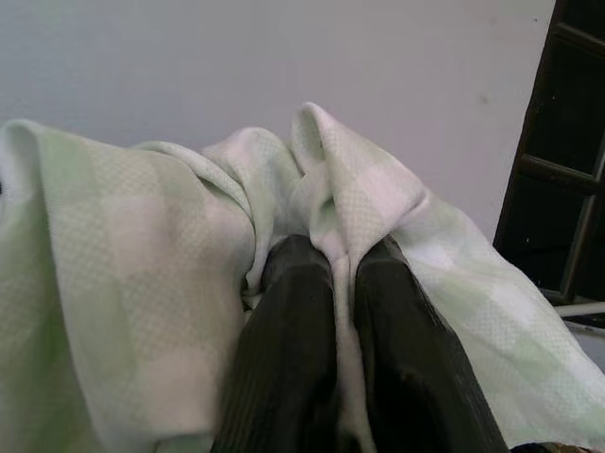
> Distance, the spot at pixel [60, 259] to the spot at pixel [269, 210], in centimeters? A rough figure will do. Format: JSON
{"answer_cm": 5}
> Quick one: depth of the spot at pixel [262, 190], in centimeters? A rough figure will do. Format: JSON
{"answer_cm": 10}
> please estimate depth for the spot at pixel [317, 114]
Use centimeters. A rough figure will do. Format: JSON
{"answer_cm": 9}
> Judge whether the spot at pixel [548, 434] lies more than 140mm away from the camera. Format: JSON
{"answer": false}
